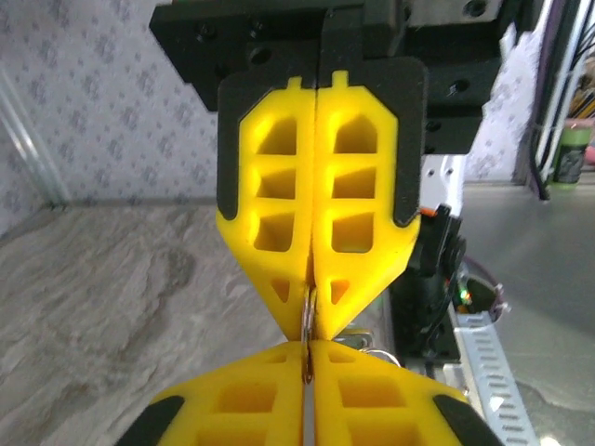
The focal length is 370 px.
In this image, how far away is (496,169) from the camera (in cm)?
70.0

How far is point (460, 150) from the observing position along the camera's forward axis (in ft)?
0.456

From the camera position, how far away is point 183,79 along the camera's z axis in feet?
0.391

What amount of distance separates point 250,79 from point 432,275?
36.5cm

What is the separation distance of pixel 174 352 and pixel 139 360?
0.042 meters

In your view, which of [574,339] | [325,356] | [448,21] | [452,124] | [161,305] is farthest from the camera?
[161,305]

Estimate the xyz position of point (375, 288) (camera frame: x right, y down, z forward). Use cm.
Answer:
(1.8, 1.6, 8.9)

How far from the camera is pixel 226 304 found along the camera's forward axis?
0.505m

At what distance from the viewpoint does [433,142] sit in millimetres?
137

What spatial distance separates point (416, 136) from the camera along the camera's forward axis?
0.085 meters

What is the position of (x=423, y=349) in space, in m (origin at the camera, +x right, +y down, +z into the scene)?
(0.136, 0.141, 0.405)

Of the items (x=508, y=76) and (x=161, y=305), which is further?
(x=508, y=76)

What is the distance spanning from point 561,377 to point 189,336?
16.66 inches

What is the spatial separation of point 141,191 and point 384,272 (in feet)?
2.762

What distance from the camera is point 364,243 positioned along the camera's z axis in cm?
9.6

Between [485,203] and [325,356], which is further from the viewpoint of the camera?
[485,203]

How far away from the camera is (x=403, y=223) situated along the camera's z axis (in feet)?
0.278

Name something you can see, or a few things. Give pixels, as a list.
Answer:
- thin keyring (306,321)
